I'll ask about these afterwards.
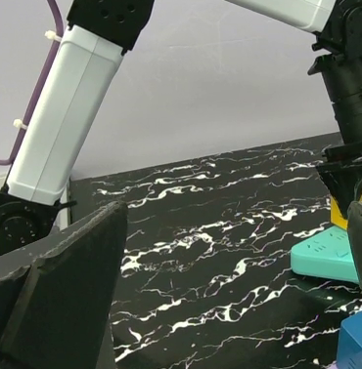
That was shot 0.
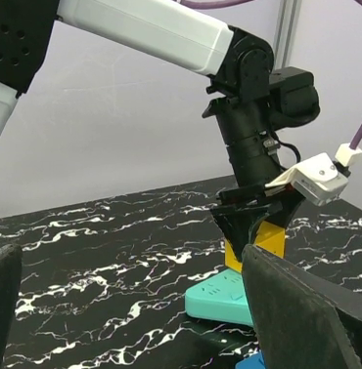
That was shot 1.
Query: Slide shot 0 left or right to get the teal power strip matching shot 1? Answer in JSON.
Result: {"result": "left"}
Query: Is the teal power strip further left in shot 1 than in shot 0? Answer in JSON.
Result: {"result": "yes"}
